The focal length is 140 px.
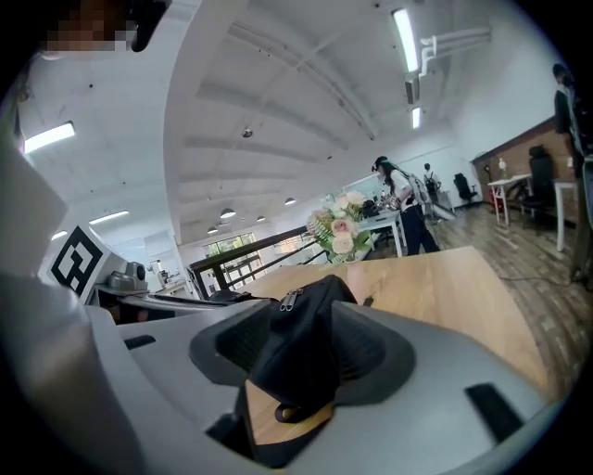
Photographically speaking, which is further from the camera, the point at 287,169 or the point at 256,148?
the point at 287,169

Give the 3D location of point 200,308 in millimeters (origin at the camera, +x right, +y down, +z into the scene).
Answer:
(-90, 69, 104)

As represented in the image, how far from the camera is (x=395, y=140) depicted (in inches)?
146.92

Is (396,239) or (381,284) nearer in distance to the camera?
(381,284)

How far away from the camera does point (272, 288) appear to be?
2.286 ft

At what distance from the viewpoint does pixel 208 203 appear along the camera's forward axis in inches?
187.57

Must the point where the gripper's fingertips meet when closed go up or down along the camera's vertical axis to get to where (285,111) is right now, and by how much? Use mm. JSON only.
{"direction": "up", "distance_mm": 2764}

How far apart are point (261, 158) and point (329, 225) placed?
4.588 metres

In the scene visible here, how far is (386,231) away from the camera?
3.019 meters

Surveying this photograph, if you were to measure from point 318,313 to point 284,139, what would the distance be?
446.3cm

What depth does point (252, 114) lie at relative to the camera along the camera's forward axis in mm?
2324

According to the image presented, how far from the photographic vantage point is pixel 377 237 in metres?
3.329

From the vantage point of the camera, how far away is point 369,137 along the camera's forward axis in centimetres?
409.0

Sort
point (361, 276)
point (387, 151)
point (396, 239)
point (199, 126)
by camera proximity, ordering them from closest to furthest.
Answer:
point (361, 276) < point (396, 239) < point (199, 126) < point (387, 151)

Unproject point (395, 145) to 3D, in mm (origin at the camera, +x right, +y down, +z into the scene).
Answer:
(3364, -3054, 3792)

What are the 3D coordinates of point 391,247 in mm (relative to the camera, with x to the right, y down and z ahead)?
(1942, 291, 2588)

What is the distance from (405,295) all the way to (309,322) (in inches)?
13.35

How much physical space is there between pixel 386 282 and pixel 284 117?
3.719 meters

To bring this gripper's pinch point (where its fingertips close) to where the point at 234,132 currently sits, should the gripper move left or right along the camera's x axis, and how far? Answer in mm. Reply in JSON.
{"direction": "left", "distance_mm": 1451}

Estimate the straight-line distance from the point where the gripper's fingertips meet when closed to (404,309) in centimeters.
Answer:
33.5

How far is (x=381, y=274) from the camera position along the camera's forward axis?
475mm

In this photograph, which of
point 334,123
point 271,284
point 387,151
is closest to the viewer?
point 271,284

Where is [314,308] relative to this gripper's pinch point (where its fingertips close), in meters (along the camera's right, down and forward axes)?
(0.025, 0.031, 0.038)

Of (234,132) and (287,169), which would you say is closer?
(234,132)

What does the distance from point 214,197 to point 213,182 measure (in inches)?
33.41

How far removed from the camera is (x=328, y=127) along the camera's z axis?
3459mm

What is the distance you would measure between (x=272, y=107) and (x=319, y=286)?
3.476 meters
